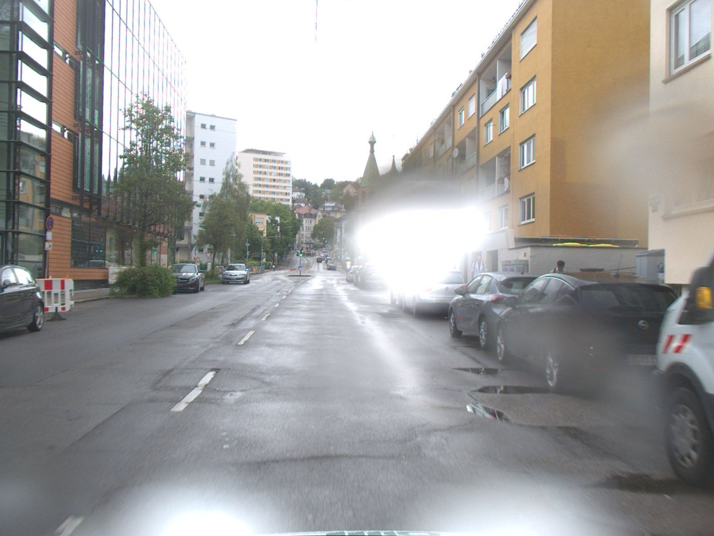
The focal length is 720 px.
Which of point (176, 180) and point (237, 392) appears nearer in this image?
point (237, 392)

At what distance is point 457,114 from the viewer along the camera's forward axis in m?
57.8

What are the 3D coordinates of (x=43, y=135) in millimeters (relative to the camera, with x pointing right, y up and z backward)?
(-12909, 5195, -29402)

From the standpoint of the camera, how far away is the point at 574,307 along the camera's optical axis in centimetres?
889

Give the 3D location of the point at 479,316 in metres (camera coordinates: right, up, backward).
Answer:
(2.42, -0.91, -14.27)

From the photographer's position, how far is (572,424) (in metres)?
7.17

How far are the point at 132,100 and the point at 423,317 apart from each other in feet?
63.2

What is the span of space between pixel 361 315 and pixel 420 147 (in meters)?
58.2

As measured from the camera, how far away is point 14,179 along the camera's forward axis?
95.9 feet

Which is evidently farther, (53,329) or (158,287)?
(158,287)

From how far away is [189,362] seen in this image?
10.3 m

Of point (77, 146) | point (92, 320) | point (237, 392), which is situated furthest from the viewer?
point (77, 146)

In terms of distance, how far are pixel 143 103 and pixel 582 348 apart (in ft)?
93.1

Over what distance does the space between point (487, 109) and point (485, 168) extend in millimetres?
3933

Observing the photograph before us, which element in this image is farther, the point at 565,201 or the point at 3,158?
the point at 565,201

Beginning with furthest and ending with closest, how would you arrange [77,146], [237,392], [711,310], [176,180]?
[77,146] > [176,180] > [237,392] > [711,310]

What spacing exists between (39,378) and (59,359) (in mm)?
1824

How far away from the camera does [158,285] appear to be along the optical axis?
102ft

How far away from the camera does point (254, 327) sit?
52.4 ft

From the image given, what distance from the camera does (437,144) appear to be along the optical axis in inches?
2665

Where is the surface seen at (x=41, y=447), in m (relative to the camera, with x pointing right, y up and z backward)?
(-2.56, -1.39, -5.82)

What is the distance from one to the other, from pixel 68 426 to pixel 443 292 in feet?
51.6

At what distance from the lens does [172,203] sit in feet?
111
